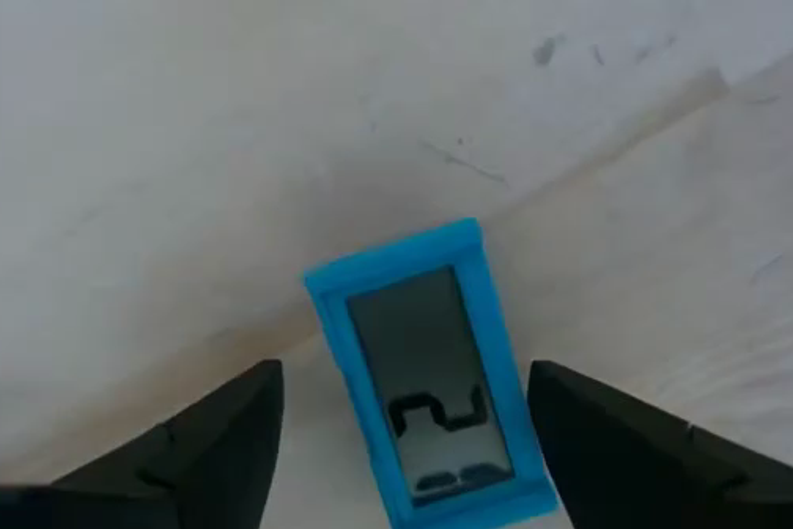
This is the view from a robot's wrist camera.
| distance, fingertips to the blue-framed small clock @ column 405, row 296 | 2.0 centimetres |
